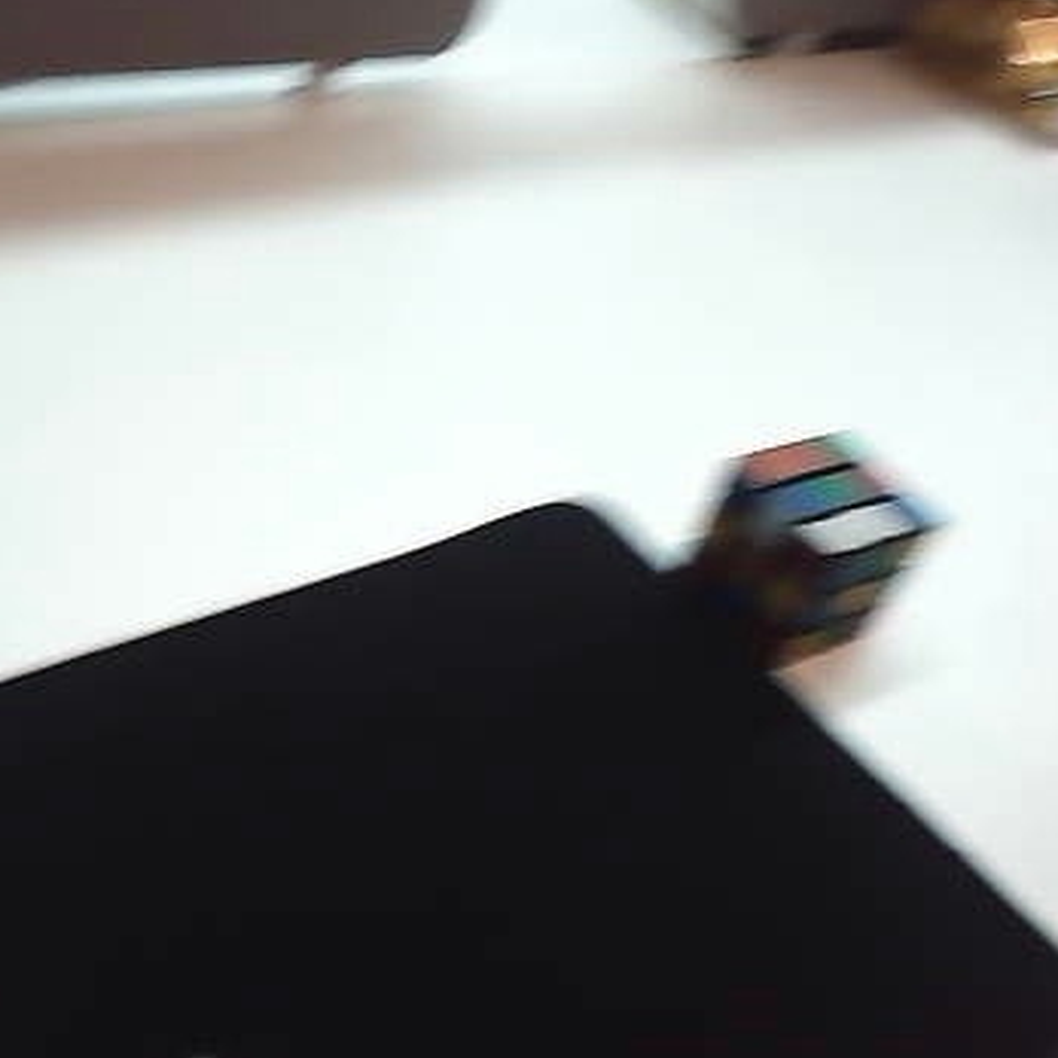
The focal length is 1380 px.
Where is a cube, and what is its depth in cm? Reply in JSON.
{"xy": [818, 541], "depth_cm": 48.2}
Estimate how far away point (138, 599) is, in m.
0.47
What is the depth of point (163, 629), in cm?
46.3
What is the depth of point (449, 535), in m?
0.53
